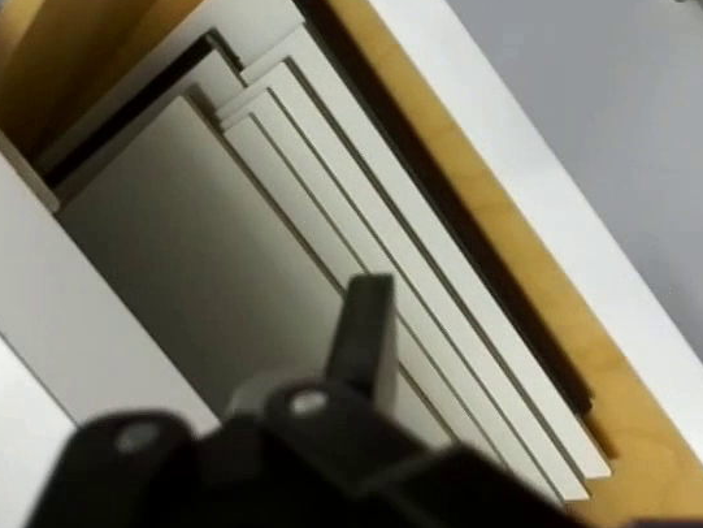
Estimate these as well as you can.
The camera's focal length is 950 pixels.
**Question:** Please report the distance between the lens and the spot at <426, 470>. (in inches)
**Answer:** Its depth is about 3.8 inches.

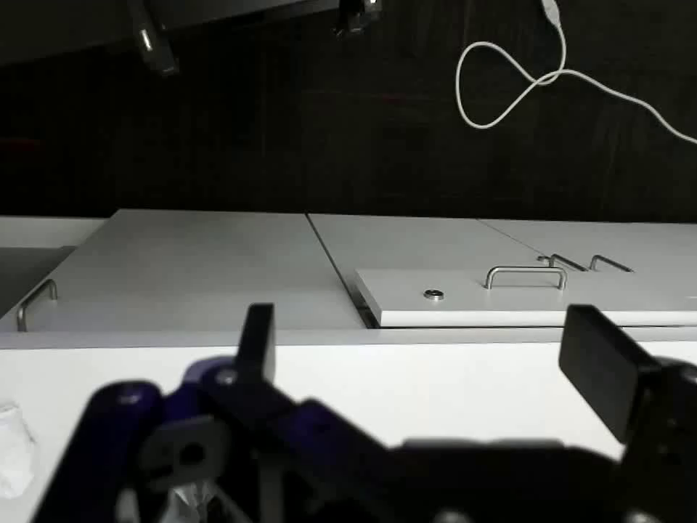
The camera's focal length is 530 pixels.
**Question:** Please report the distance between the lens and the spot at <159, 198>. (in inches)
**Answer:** Its depth is about 51.9 inches.

